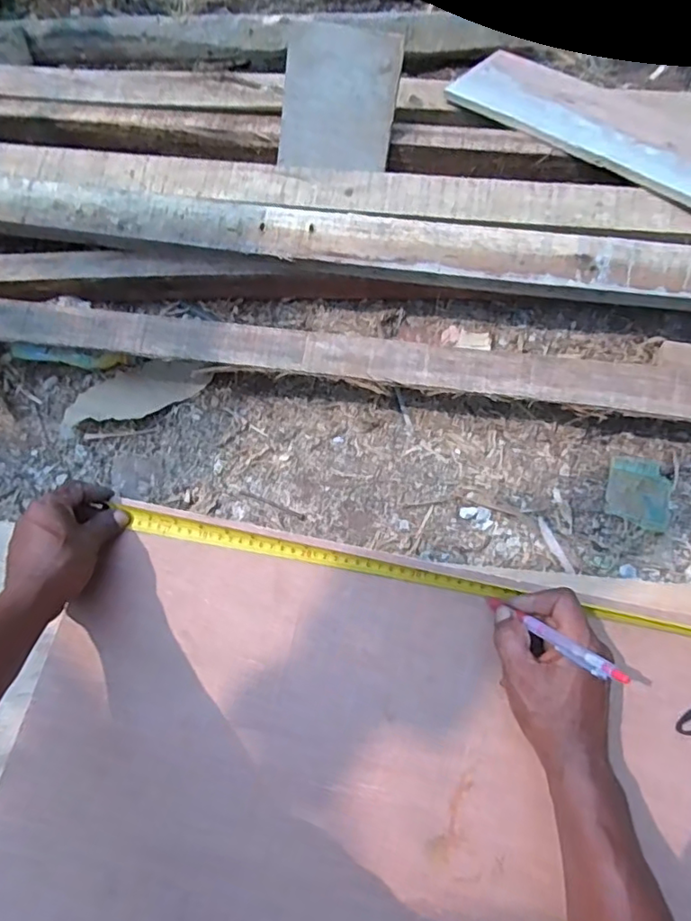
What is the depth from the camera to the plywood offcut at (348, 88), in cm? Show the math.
Edge pixels: (340, 23), (340, 172)
Real size parallel to the image plane ≈ 17.9 cm
Size in the image = 172 − 23 = 149 px
Focal length ≈ 560 px
Depth = focal length × real size ÷ size in the image = 560 × 17.9 ÷ 149 = 67.3 cm
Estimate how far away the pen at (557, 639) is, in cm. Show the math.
Edge pixels: (488, 600), (627, 684)
Real size parallel to the image plane ≈ 12.0 cm
Size in the image = √((627 − 488)² + (684 − 600)²) = 162 px
Depth = focal length × real size ÷ size in the image = 560 × 12.0 ÷ 162 = 41.5 cm
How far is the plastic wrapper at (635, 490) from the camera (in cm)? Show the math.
Edge pixels: (640, 458), (641, 528)
Real size parallel to the image plane ≈ 7.2 cm
Size in the image = √((641 − 640)² + (528 − 458)²) = 70 px
Depth = focal length × real size ÷ size in the image = 560 × 7.2 ÷ 70 = 57.6 cm
